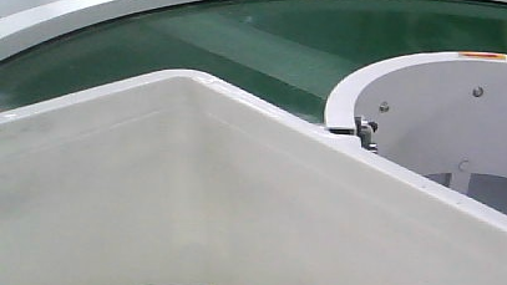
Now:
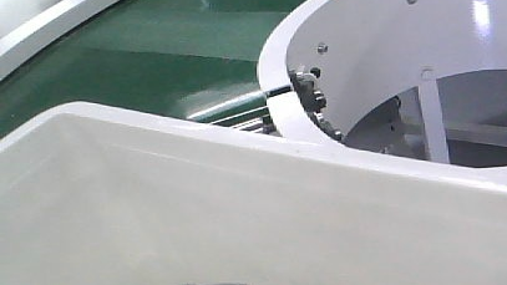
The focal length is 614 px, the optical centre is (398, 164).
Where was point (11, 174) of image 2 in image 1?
[118, 115]
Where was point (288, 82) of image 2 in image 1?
[352, 126]
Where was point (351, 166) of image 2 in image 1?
[474, 218]
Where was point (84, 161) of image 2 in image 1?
[182, 127]
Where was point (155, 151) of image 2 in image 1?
[263, 141]
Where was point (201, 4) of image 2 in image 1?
[275, 29]
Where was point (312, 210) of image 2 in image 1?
[405, 249]
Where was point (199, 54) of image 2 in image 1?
[267, 72]
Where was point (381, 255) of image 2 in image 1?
out of view
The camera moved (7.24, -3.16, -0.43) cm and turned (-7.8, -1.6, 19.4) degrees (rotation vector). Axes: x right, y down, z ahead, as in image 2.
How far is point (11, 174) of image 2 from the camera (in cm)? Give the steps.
Same point in image 1: (118, 115)
Lens distortion: small
Without the rotation = (118, 115) rotated by (7.8, 1.6, -19.4) degrees = (121, 126)
Parallax in x = 121 - 11 = 110 px
Pixels from centre = 121 - 398 = -277 px
Depth = (focal length * move right - pixels from centre * move ahead) / parallax = (614 * 7.24 - (-277) * (-0.43)) / 110 = (4445.36 - 119.11) / 110 = 4326.25 / 110 = 39.3 cm
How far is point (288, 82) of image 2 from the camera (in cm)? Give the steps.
Same point in image 1: (352, 126)
Lens distortion: small
Without the rotation = (352, 126) rotated by (7.8, 1.6, -19.4) degrees = (344, 58)
Parallax in x = 344 - 288 = 56 px
Pixels from centre = 344 - 398 = -54 px
Depth = (focal length * move right - pixels from centre * move ahead) / parallax = (614 * 7.24 - (-54) * (-0.43)) / 56 = (4445.36 - 23.22) / 56 = 4422.14 / 56 = 79.0 cm
